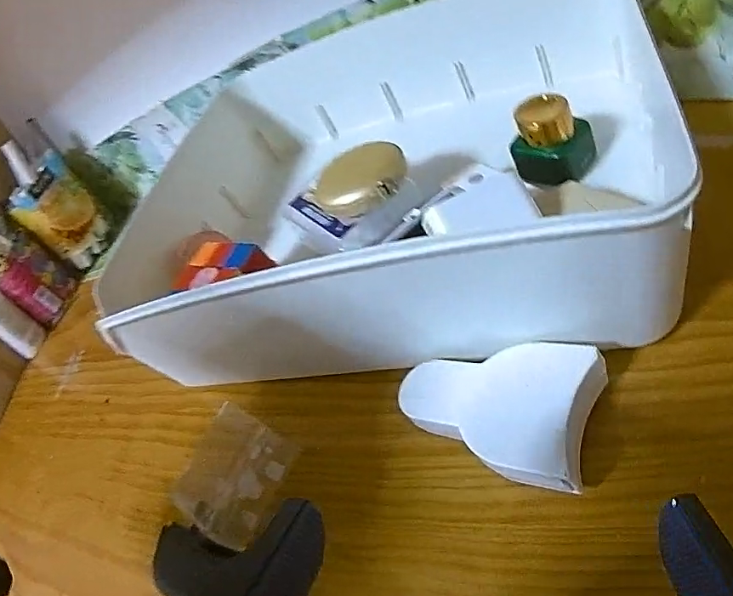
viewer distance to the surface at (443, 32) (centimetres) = 33.9
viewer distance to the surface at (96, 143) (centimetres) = 53.9
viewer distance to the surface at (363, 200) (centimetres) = 27.4
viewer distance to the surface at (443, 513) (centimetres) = 19.9
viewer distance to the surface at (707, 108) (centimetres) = 26.8
